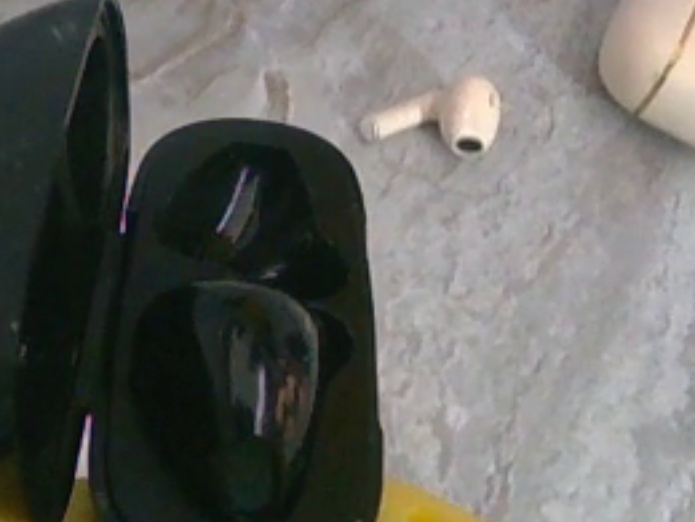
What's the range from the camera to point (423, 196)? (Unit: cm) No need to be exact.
24

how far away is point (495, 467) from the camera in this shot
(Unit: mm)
206

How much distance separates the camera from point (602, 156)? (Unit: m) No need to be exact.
0.26

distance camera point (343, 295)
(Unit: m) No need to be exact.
0.08

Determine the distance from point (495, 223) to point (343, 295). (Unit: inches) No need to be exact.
6

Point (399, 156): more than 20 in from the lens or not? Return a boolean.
False

